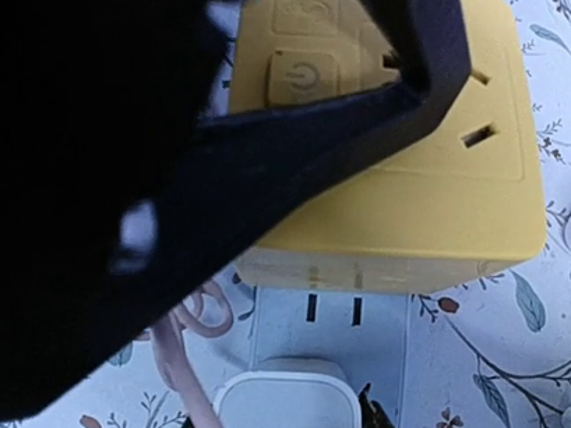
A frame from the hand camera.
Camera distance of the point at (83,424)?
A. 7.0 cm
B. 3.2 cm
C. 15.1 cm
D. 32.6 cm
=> C. 15.1 cm
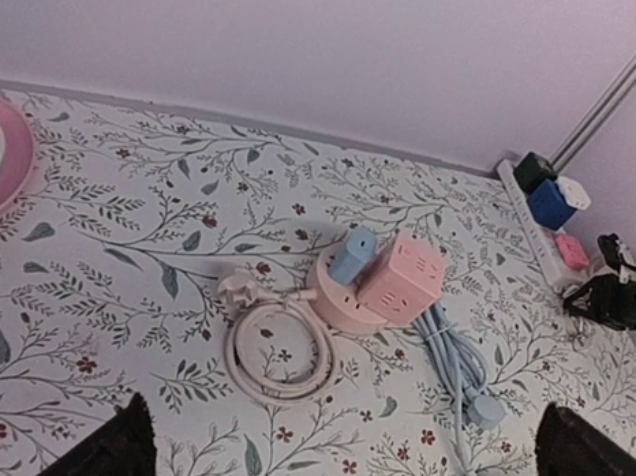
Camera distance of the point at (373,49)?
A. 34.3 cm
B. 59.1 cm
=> B. 59.1 cm
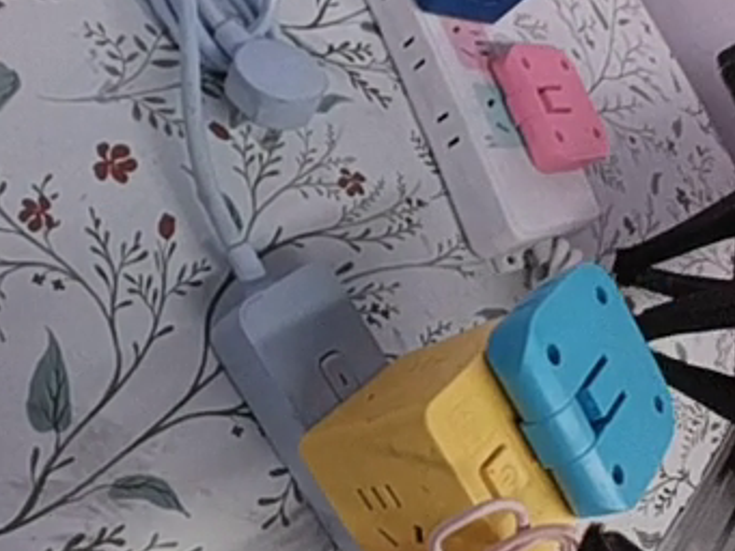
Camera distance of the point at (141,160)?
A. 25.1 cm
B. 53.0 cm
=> A. 25.1 cm
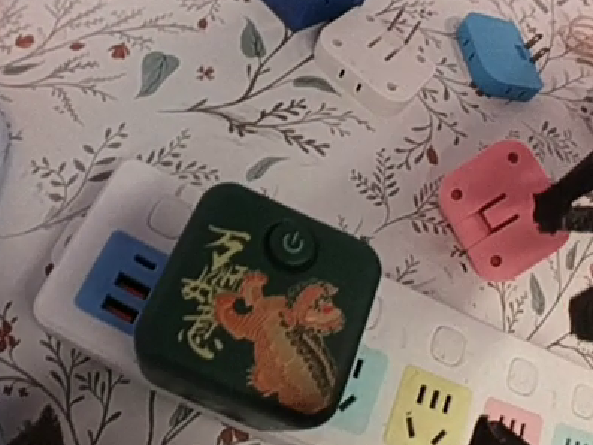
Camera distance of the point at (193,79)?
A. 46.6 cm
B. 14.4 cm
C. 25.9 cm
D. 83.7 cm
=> C. 25.9 cm
